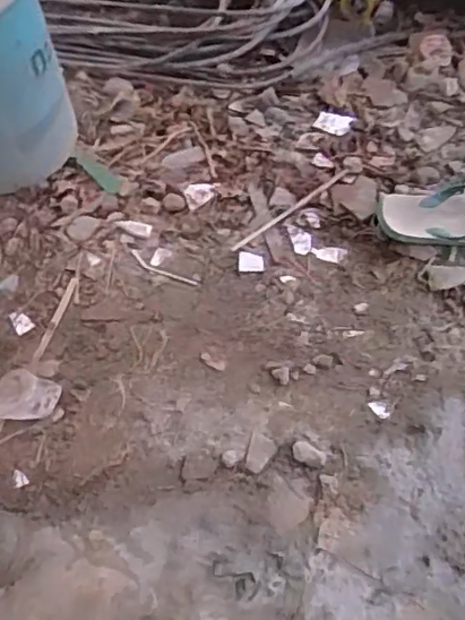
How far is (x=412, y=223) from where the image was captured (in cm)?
101.6

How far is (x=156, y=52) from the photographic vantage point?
127.5 centimetres

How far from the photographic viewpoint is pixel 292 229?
3.456ft

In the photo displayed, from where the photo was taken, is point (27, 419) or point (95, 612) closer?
point (95, 612)

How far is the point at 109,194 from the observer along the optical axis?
1113 millimetres

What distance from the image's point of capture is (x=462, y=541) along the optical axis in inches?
28.90

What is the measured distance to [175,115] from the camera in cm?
123.1

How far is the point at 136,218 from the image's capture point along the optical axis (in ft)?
3.54

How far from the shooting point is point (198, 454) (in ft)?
2.73

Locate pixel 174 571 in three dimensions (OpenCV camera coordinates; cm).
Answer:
(-6.6, 30.3, 74.1)

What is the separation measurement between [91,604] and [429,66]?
3.667ft

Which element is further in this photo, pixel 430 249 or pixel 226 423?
pixel 430 249

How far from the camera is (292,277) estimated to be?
1002mm

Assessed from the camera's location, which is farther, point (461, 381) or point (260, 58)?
point (260, 58)

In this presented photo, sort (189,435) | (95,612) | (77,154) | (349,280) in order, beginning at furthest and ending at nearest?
(77,154), (349,280), (189,435), (95,612)

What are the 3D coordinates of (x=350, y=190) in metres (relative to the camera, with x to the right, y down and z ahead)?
(0.200, -0.201, 1.086)

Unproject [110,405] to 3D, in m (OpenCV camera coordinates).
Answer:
(-0.165, 0.130, 0.881)

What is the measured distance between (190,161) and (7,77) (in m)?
0.32

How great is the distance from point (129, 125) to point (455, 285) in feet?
2.18

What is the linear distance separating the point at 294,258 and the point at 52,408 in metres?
0.43

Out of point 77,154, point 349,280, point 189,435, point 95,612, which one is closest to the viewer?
point 95,612

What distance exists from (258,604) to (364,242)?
580mm

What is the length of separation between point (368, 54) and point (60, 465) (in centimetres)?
97.9
